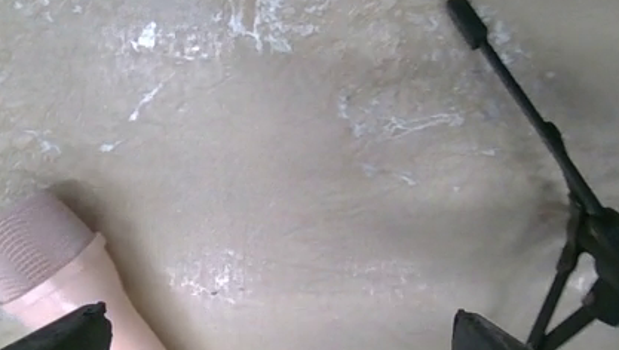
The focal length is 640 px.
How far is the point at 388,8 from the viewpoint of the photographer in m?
0.27

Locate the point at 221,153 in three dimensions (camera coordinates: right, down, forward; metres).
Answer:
(-0.038, -0.009, 0.282)

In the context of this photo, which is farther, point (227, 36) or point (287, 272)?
point (287, 272)

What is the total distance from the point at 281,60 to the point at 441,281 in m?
0.12

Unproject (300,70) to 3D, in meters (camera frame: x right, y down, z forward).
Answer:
(-0.004, -0.044, 0.273)

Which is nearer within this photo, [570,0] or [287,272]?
[570,0]

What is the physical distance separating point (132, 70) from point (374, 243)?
130 mm

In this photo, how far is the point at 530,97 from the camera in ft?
0.90

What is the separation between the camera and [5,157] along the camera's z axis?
28.4 centimetres

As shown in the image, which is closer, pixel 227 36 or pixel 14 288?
pixel 14 288

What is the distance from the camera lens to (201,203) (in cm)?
28.7

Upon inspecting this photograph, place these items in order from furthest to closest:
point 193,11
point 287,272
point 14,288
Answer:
point 287,272
point 193,11
point 14,288

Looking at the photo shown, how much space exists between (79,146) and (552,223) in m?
0.21

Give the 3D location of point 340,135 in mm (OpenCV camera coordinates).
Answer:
(14, -17, 279)

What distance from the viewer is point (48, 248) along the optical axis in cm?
25.8

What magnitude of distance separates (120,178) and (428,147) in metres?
0.14

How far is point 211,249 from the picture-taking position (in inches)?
11.49

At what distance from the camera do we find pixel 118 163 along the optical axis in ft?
0.93

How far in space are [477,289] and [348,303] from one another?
6.1cm

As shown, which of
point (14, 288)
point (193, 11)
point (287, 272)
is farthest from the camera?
point (287, 272)

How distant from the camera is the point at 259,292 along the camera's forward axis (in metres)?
0.30

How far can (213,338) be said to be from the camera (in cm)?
30.2

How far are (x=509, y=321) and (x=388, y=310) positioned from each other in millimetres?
58
